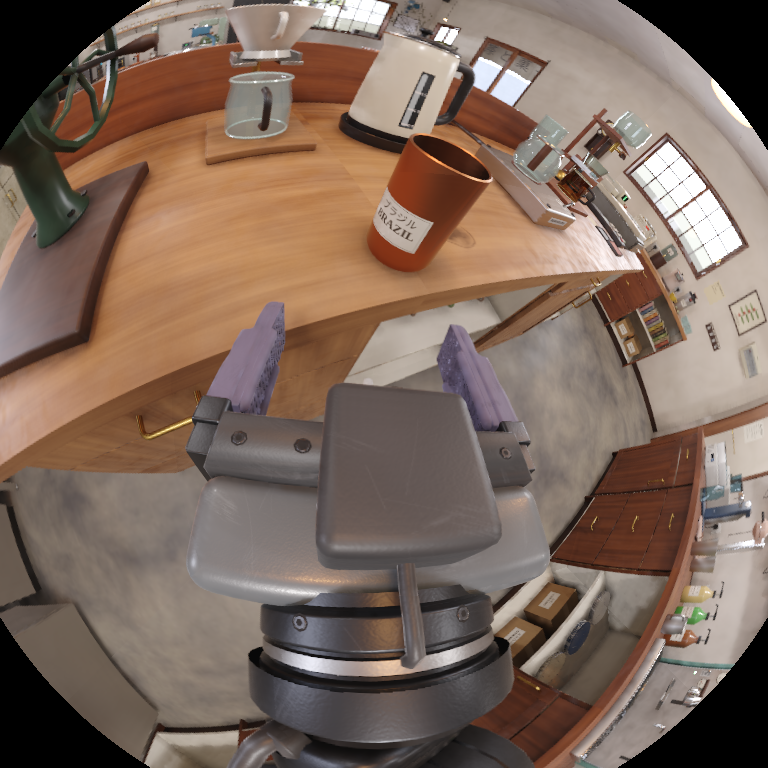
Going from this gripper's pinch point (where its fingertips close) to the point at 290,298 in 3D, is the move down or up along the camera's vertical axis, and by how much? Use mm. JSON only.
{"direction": "up", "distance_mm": 40}

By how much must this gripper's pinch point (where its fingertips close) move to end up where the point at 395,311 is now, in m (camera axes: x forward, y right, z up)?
(0.108, 0.022, 0.042)

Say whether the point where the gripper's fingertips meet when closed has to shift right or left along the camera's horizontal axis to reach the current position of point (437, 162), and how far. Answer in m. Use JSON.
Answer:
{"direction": "right", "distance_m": 0.047}

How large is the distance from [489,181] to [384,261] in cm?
12.3

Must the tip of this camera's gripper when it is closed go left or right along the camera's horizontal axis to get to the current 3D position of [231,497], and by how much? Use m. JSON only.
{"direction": "left", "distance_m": 0.025}

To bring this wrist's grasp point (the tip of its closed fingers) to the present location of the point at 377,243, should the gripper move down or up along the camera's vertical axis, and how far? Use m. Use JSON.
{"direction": "up", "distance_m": 0.101}

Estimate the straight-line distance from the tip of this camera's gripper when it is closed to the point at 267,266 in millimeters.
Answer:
128

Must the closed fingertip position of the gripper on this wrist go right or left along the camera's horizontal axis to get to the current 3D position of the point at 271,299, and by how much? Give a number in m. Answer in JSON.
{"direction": "left", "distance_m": 0.081}

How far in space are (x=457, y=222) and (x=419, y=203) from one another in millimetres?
42

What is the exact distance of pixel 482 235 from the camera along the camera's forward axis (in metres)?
0.328

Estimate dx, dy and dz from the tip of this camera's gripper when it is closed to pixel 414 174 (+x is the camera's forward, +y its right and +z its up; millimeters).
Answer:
(0, 33, 122)

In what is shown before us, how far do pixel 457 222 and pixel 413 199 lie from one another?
4.7 cm

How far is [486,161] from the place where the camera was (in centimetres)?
42.6

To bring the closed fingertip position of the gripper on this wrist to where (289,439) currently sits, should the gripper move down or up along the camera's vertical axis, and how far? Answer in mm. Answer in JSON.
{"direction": "down", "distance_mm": 45}

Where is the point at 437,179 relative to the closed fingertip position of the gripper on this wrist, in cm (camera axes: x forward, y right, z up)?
(-0.4, 4.8, 11.4)

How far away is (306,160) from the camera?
271mm

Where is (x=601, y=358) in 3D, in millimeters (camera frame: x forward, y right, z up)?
(1965, 2045, 240)

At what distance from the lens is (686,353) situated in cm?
159.6

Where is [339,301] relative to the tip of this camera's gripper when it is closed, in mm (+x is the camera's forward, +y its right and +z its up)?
(64, -27, 39)

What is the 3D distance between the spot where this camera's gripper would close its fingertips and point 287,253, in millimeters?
134
